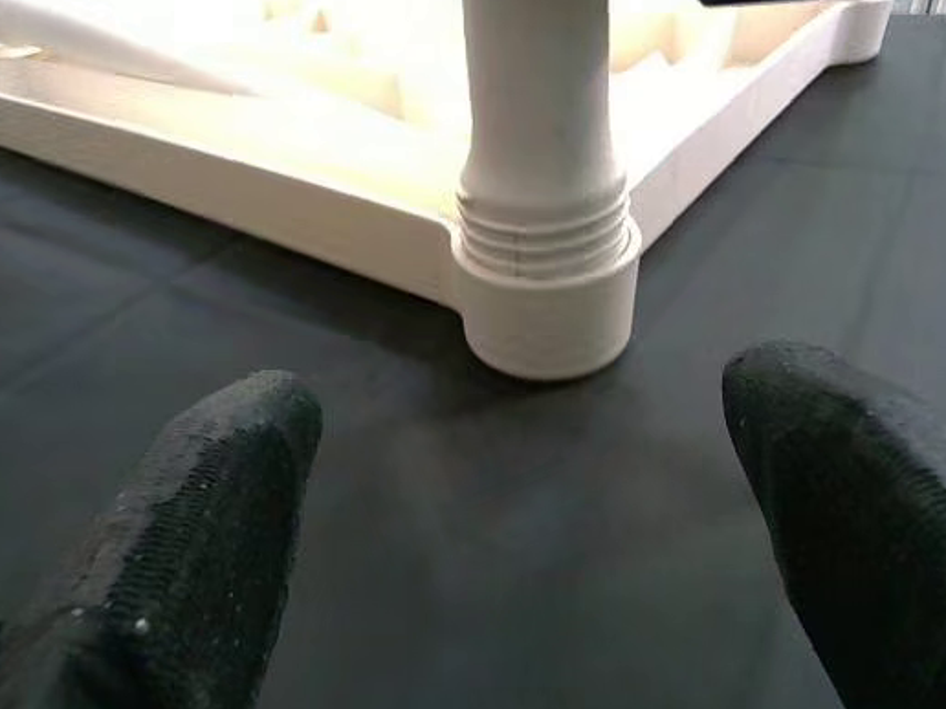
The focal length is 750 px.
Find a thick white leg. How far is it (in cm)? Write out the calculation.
Pixel: (547, 242)
Endpoints: (464, 169), (622, 169)
Apparent span = 622 − 464 = 158 px
Physical span ≈ 3.9 cm
Distance = focal length × physical span ÷ apparent span = 750 × 3.9 ÷ 158 = 18.5 cm
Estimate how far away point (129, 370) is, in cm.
22.0
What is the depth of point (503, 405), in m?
0.200
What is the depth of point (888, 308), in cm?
23.4
